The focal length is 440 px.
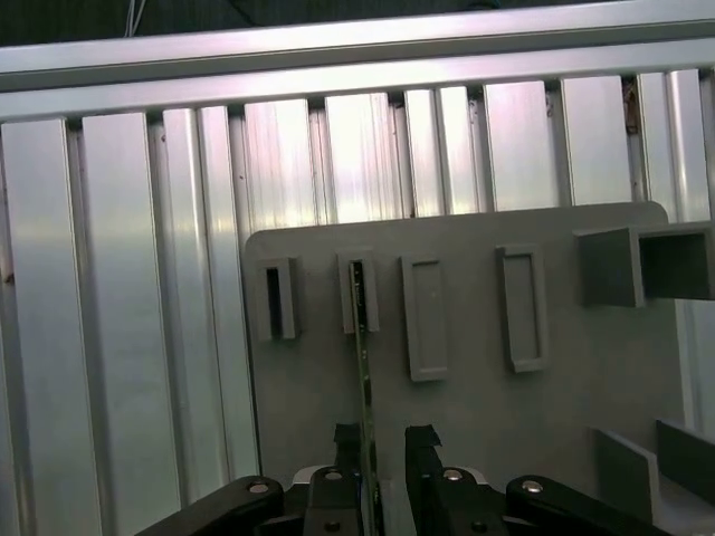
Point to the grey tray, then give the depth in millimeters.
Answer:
(480,437), 210 millimeters

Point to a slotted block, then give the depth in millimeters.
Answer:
[371, 293], 189 millimeters

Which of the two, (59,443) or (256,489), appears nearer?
(256,489)

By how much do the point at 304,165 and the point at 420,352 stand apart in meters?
0.105

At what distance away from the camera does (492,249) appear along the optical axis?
8.27 inches

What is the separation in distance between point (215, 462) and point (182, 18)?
44.96 inches

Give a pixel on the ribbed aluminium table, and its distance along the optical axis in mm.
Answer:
(146, 336), 214 mm

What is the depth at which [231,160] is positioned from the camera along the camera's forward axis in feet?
0.722

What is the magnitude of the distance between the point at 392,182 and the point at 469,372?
0.325 feet

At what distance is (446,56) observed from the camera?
21.9 centimetres

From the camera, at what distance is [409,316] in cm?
19.9

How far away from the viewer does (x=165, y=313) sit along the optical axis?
21.5cm

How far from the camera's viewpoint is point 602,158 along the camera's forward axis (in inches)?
8.68

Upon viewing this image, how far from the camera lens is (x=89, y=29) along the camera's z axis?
3.469ft

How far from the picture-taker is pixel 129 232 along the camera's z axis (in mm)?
215

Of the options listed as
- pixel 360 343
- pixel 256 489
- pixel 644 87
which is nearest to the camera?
pixel 256 489

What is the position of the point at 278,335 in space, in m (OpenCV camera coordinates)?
(-0.033, 0.027, 0.193)

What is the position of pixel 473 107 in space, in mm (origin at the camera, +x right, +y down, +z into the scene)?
(59, -84, 222)

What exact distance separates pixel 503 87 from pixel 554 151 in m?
0.041

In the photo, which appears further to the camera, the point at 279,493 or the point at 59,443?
the point at 59,443
